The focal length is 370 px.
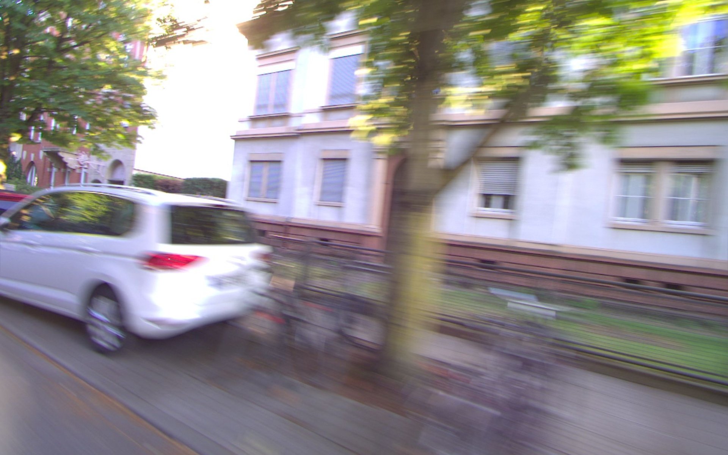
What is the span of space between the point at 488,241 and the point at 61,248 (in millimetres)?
9608

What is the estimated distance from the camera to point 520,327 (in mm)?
6053

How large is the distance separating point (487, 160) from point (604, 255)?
7.82m

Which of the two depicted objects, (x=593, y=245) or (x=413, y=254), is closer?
(x=413, y=254)

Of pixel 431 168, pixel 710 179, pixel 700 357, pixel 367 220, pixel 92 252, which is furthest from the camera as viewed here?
pixel 367 220

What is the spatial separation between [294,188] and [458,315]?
10325mm

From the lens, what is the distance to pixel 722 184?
854 cm

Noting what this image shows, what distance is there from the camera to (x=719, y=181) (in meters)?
8.65

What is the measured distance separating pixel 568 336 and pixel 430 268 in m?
3.39

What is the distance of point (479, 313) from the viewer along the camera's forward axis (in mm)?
6899

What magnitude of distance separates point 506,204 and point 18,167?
3350 cm

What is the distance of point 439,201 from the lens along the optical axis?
11.8 feet

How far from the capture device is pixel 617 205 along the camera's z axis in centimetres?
976

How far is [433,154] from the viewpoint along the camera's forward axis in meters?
3.63

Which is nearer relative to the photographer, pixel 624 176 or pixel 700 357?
pixel 700 357

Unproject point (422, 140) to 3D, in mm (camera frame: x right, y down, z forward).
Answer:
(500, -834, 3319)

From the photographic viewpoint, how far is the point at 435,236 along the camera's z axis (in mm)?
3682

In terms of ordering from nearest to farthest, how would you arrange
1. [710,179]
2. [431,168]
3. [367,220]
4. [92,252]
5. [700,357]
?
[431,168]
[92,252]
[700,357]
[710,179]
[367,220]

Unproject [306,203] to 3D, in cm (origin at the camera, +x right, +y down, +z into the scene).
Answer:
(-226, -127, 1437)

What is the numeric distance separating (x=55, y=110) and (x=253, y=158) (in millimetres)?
6822

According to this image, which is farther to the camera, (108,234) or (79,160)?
(79,160)

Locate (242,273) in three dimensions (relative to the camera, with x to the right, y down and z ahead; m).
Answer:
(-1.41, 0.39, 4.29)

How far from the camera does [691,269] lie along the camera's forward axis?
28.3 ft
